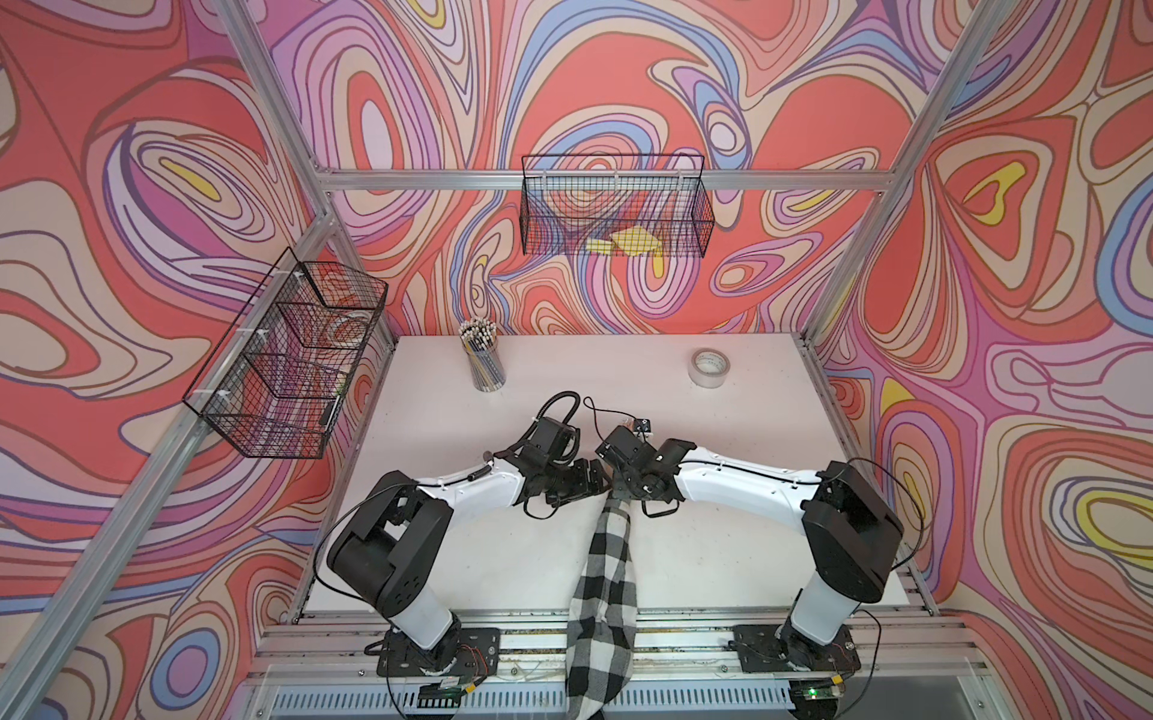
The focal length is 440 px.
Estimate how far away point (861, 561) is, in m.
0.45
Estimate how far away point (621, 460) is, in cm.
69.7
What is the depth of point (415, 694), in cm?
71.5
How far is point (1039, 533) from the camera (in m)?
0.64
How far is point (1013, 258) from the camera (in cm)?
67.5
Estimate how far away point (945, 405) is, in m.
0.80
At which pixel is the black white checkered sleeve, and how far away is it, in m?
(601, 628), 0.729 m
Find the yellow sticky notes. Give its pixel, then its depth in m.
(635, 240), 0.926 m
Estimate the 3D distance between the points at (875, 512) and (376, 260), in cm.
110.0
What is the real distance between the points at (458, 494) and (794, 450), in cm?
79.3
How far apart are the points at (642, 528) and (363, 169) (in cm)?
92.8
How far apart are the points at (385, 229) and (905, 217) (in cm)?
113.0
